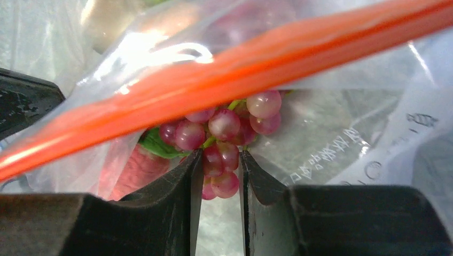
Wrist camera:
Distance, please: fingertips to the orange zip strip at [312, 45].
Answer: Approx. 0.08 metres.
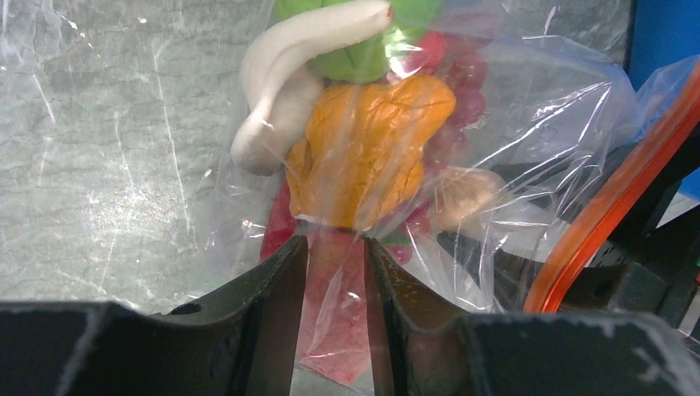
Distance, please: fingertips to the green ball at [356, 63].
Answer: Approx. 0.07 metres.
